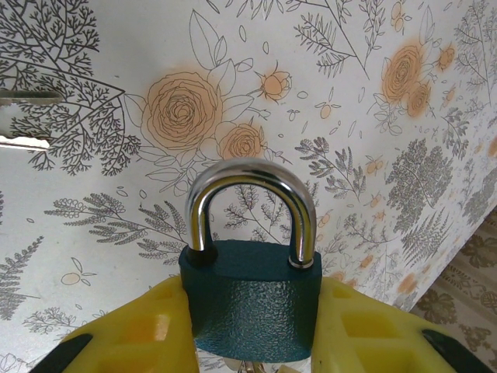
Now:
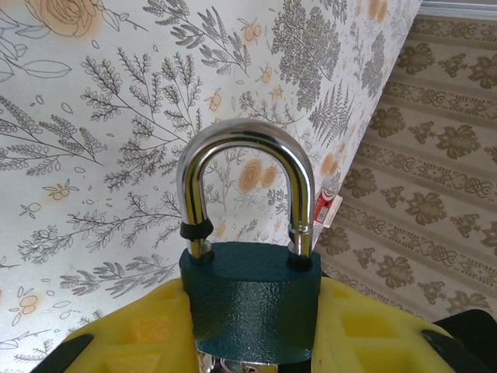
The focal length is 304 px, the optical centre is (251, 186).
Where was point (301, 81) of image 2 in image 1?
[405, 207]
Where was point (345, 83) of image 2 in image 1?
[447, 211]
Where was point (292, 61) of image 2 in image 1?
[401, 190]
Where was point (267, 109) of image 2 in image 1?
[366, 229]
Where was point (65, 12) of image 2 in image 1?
[239, 151]
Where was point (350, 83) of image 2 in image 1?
[452, 211]
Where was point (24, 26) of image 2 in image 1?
[209, 160]
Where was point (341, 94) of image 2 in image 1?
[440, 220]
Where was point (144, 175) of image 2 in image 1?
hidden
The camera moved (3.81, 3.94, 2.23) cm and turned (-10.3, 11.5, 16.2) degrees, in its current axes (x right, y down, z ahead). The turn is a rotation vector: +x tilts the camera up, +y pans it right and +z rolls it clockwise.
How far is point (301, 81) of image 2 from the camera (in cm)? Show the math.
Same point in image 1: (405, 207)
Lens distortion: small
With the camera's turn undone = (405, 207) rotated by (10.3, -11.5, -16.2) degrees = (329, 120)
Parallax in y = 120 - 81 = 39 px
Pixels from centre = 120 - 186 = -66 px
Depth = (focal length · move down - pixels from centre · move ahead) / parallax = (304 · 3.94 - (-66) · 2.23) / 39 = (1197.76 - (-147.18)) / 39 = 1344.94 / 39 = 34.5 cm
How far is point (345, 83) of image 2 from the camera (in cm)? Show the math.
Same point in image 1: (447, 211)
Lens distortion: small
With the camera's turn undone = (447, 211) rotated by (10.3, -11.5, -16.2) degrees = (364, 114)
Parallax in y = 114 - 83 = 31 px
Pixels from centre = 114 - 186 = -72 px
Depth = (focal length · move down - pixels from centre · move ahead) / parallax = (304 · 3.94 - (-72) · 2.23) / 31 = (1197.76 - (-160.56)) / 31 = 1358.32 / 31 = 43.8 cm
